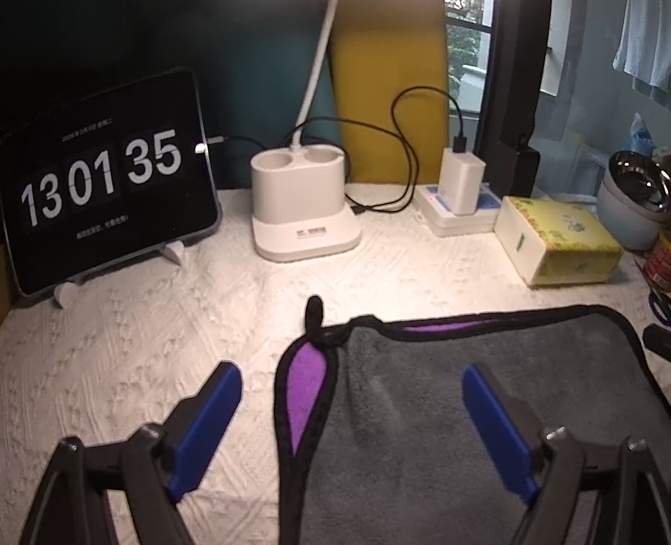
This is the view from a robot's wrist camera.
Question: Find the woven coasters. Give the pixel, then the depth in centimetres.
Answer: I can't spot any woven coasters.

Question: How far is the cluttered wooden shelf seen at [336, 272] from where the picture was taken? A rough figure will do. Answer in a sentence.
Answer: I'd need a view that shows the cluttered wooden shelf, and this one doesn't.

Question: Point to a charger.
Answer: [461, 186]

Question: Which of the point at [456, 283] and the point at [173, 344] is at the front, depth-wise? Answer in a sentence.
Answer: Comparing the point at [456, 283] with the point at [173, 344], the nearer to the camera is the point at [173, 344].

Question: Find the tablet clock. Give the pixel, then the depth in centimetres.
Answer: [107, 181], 25cm

